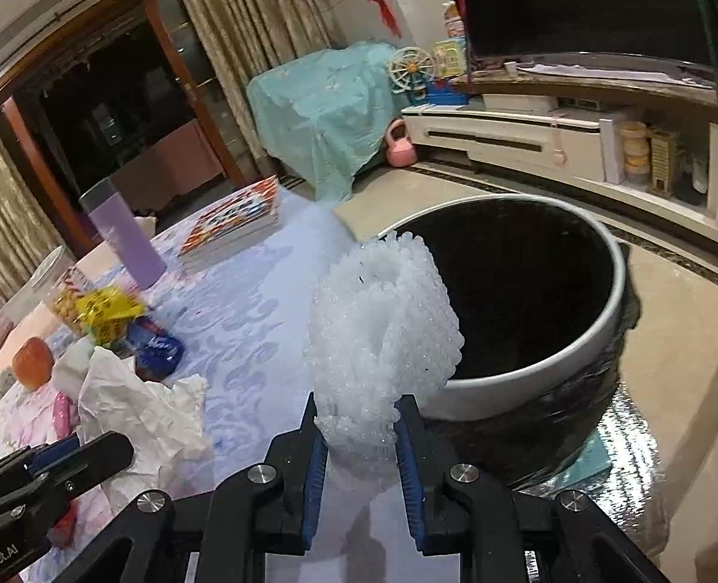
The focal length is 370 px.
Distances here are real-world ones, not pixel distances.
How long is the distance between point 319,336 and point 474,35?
160.3 centimetres

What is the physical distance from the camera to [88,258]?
71.90 inches

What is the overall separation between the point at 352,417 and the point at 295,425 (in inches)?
5.13

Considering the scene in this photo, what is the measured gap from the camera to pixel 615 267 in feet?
0.579

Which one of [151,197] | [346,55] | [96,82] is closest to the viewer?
[346,55]

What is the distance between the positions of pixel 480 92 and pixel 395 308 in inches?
58.28

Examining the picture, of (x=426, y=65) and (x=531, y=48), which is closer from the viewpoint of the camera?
(x=531, y=48)

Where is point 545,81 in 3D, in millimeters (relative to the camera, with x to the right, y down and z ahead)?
(615, -709, 969)

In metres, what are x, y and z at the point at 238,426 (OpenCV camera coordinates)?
(-0.083, 0.092, 0.233)

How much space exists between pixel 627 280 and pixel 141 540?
0.237 metres

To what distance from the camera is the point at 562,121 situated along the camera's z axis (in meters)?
0.979

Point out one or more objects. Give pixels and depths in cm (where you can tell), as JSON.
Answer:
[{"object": "bin", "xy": [584, 347], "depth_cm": 14.9}, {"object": "pink kettlebell", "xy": [401, 149], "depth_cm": 190.8}, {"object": "foam net", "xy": [386, 329]}, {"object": "teal cloth", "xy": [332, 117], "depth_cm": 176.5}]

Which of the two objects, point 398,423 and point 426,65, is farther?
point 426,65

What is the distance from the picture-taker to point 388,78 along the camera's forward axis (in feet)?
5.737

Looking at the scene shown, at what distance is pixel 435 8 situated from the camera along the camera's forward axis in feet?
4.946

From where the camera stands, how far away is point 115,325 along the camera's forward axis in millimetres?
301

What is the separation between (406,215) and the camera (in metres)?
1.552

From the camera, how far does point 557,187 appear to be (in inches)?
47.48
